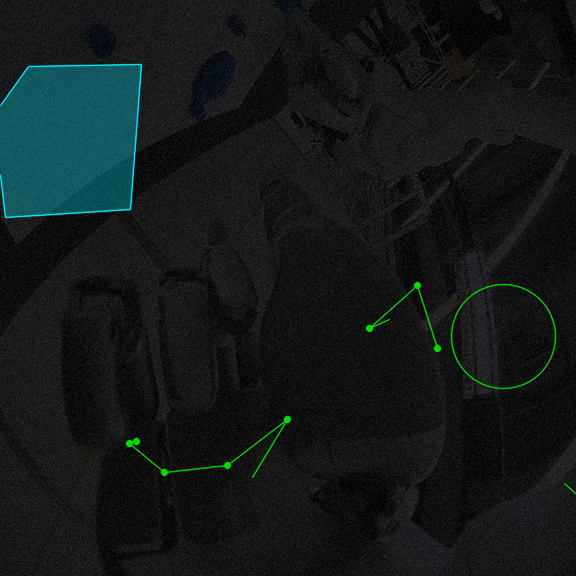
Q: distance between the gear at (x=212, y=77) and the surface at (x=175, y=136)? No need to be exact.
109 mm
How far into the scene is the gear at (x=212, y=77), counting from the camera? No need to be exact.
183 mm
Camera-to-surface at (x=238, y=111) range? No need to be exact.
386 mm
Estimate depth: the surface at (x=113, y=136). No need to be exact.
136 mm
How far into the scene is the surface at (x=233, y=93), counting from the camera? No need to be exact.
286 mm
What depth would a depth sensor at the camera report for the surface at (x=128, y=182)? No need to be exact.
229 mm
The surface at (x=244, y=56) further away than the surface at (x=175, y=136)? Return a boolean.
False
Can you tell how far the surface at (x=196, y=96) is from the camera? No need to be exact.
191 mm
